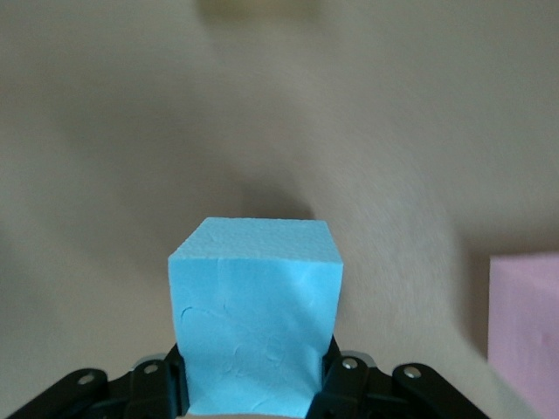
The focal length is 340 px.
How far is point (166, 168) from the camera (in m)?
0.18
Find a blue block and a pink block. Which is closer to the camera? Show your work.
Blue block: pixel (256, 305), depth ≈ 11.0 cm
Pink block: pixel (528, 324), depth ≈ 15.3 cm
Compare the depths: 11.0 < 15.3
Closer to the camera: blue block
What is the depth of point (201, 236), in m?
0.13
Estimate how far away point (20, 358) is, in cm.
20.0
